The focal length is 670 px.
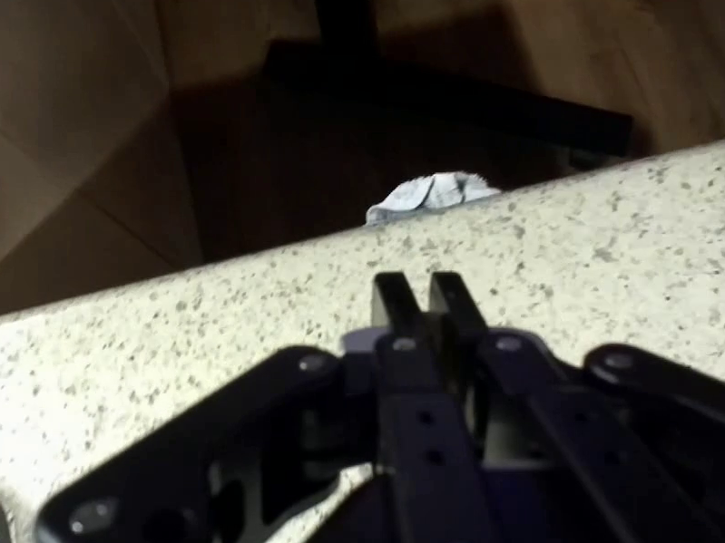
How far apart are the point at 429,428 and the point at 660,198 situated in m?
0.291

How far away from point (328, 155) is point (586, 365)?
1.160 meters

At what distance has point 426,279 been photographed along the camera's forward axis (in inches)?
13.46

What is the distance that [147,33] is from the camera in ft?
3.939

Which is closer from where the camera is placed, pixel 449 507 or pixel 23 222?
pixel 449 507

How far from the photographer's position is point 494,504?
0.083 metres

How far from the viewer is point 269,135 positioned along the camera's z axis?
1.275 meters

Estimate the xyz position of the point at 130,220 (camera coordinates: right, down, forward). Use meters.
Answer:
(-0.278, -0.061, 0.773)

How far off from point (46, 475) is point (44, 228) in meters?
0.252

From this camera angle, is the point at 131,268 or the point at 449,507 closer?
the point at 449,507

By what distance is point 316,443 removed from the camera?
4.82 inches

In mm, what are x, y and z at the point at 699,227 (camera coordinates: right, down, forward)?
(164, -22, 342)

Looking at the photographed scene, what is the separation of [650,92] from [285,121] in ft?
2.178

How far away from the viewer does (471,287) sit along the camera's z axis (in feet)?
1.116

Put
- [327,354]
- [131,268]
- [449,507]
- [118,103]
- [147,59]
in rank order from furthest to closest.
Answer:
[147,59]
[118,103]
[131,268]
[327,354]
[449,507]

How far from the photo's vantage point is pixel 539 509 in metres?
0.091

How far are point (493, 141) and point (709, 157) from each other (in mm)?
909

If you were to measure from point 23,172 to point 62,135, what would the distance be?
0.420 ft

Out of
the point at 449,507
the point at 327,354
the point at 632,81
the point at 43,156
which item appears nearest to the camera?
the point at 449,507

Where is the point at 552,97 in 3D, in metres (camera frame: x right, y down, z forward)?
(0.341, -0.317, 1.236)

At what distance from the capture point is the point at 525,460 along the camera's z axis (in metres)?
0.107

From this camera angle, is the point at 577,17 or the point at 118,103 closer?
the point at 118,103

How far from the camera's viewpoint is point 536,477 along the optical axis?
0.321 ft
